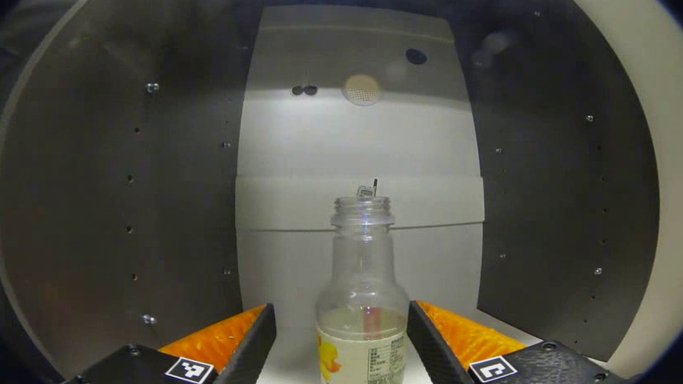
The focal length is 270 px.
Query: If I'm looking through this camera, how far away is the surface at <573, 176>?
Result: The camera is separated from the surface at <573, 176> by 17 centimetres.
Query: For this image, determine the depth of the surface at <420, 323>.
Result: Seen from the camera, the surface at <420, 323> lies at a depth of 13 centimetres.
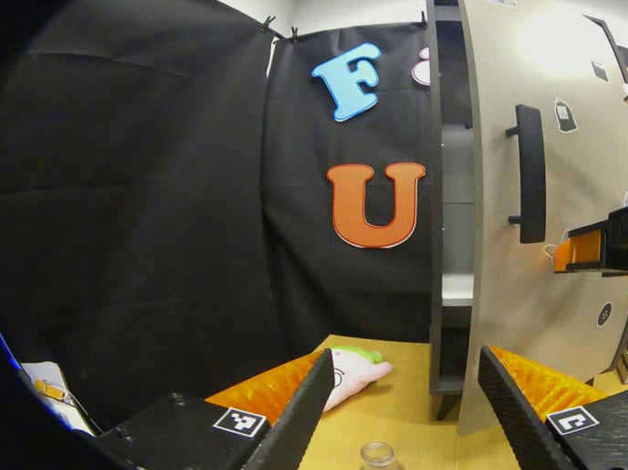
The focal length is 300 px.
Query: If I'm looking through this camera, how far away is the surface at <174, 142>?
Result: The camera is separated from the surface at <174, 142> by 75 centimetres.
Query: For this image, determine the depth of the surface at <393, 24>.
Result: Seen from the camera, the surface at <393, 24> lies at a depth of 82 centimetres.
